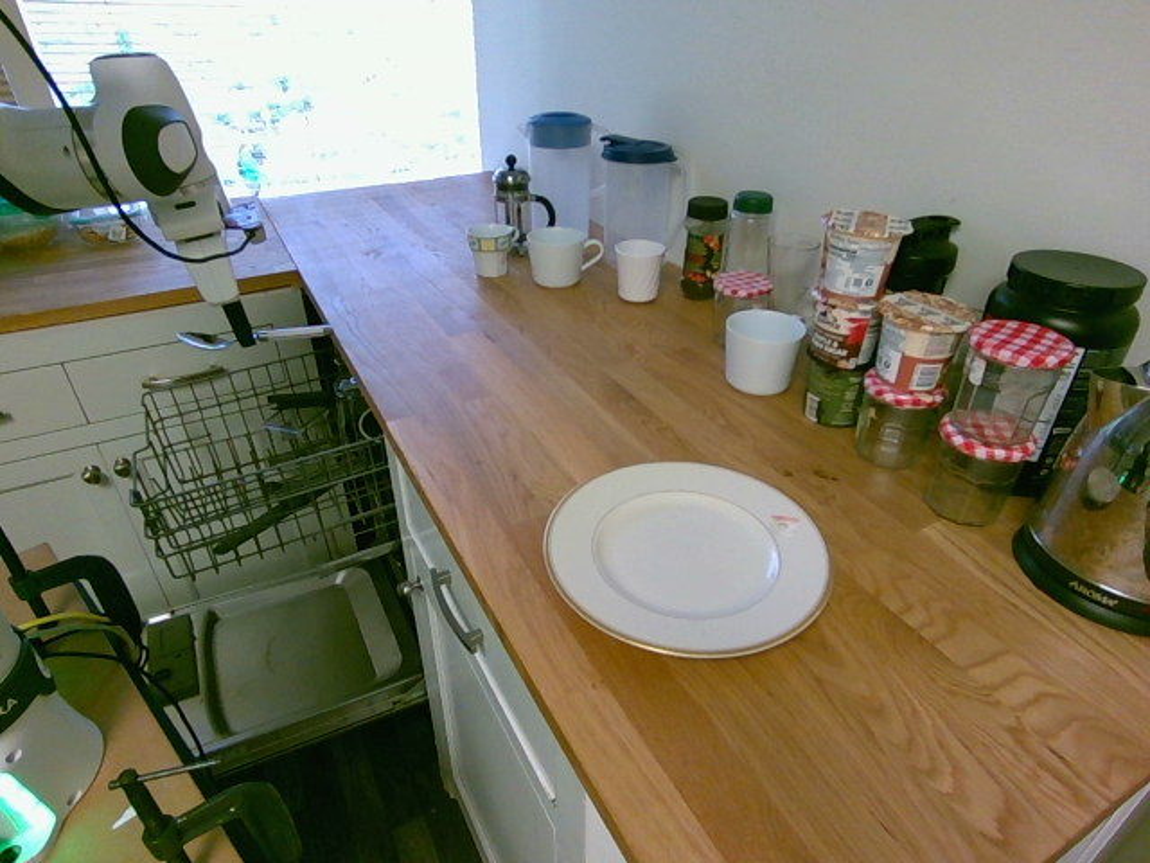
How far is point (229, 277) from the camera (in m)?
0.800
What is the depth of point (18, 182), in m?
0.675
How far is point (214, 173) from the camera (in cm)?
81.1
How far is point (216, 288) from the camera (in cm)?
79.9
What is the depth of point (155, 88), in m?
0.720
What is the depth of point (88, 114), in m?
0.666
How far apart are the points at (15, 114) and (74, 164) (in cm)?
7.4
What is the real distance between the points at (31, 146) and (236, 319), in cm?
28.7
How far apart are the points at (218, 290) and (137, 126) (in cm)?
18.6
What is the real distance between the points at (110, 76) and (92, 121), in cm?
6.9
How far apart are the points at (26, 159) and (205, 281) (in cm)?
18.8
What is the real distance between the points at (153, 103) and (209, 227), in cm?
12.9
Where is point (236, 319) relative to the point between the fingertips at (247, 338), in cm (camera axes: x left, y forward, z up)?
-0.2, -3.5, 2.1
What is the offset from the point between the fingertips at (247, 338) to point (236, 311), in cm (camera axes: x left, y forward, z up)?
-0.6, -4.1, 3.0
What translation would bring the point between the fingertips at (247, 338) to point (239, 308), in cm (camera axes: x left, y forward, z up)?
-1.1, -4.2, 3.4
